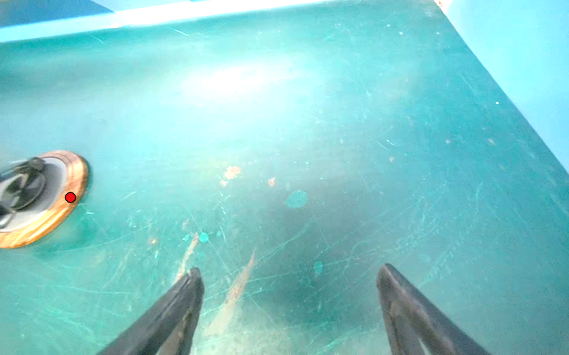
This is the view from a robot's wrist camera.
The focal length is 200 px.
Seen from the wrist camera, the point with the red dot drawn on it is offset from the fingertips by 0.204 metres to the left.
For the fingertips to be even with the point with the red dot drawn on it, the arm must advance 0.097 metres.
